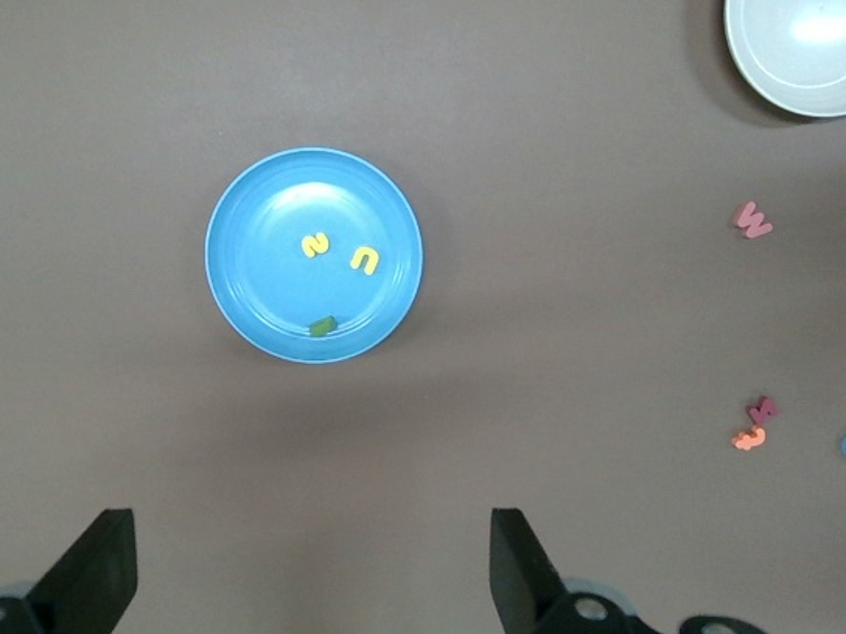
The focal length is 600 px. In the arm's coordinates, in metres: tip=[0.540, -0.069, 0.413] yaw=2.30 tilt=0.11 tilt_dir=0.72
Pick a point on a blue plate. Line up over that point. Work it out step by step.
Blue plate: at (311, 233)
Where the gripper would land: (342, 274)
Offset right in the picture: about -0.028 m
Offset up in the picture: about 0.038 m
Picture right, in the arm's axes = (cos(yaw), sin(yaw)) = (cos(2.30), sin(2.30)) = (-0.666, 0.746)
Picture up, in the arm's axes = (-sin(yaw), cos(yaw)) = (-0.746, -0.666)
Move = offset right * picture right + offset up * picture up = -0.028 * (-0.666, 0.746) + 0.038 * (-0.746, -0.666) = (-0.010, -0.046) m
Target = tip + move = (0.540, -0.069) + (-0.010, -0.046) = (0.530, -0.115) m
Length of the move = sqrt((-0.010)^2 + (-0.046)^2) = 0.047 m
Lined up already (within 0.02 m)? 0.047 >= 0.02, so no
